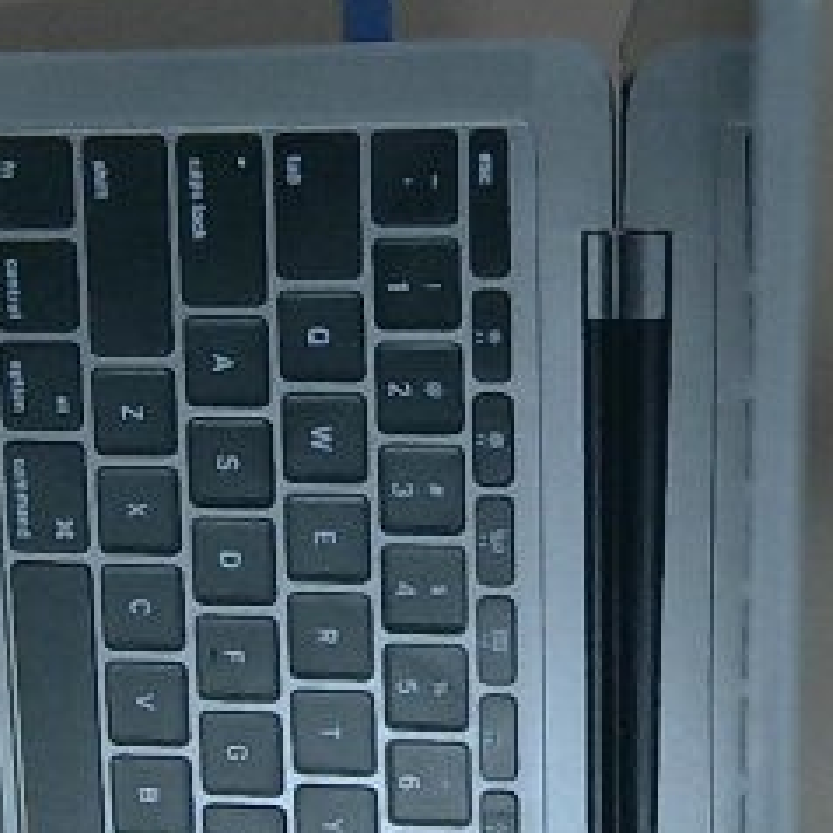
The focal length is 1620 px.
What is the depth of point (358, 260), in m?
0.318
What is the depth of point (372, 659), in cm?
32.4
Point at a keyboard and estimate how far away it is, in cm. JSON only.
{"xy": [264, 330], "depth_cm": 31.8}
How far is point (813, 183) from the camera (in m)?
0.344
